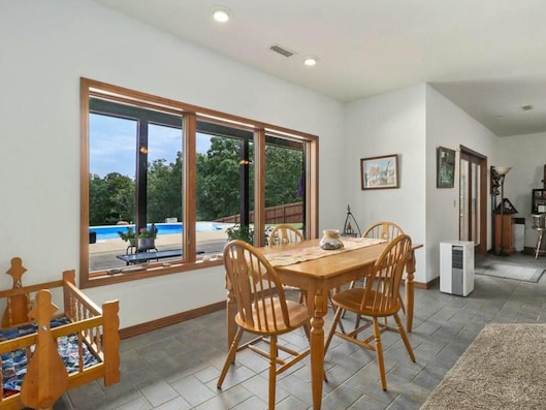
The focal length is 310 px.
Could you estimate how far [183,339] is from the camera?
2643 millimetres

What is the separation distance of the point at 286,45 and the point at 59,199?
239cm

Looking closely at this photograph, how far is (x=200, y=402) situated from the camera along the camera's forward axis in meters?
1.82

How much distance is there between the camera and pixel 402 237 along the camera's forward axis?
6.40ft

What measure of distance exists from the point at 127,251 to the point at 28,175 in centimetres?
97

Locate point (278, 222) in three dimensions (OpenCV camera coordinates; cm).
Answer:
(8, 24, 414)

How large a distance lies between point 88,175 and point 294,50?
7.33ft

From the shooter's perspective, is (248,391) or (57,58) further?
(57,58)

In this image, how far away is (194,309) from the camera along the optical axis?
3.13 m

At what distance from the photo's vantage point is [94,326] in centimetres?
156

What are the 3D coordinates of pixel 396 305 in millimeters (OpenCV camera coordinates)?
(838, 675, 2031)

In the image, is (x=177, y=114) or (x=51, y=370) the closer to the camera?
(x=51, y=370)

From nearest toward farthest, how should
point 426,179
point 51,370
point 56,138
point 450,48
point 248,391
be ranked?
point 51,370, point 248,391, point 56,138, point 450,48, point 426,179

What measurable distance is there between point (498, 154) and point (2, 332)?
874cm

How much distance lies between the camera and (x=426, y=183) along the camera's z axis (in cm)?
395

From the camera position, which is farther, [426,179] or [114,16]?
[426,179]

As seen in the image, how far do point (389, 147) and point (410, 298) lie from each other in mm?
2364

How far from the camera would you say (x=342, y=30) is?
2.76 meters

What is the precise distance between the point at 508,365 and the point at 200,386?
6.88ft

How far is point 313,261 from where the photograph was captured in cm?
205

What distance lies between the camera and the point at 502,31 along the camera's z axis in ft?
8.74

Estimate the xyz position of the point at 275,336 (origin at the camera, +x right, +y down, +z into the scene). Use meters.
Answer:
(0.02, 0.73, 1.73)

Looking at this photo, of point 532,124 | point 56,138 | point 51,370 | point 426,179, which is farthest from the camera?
point 532,124
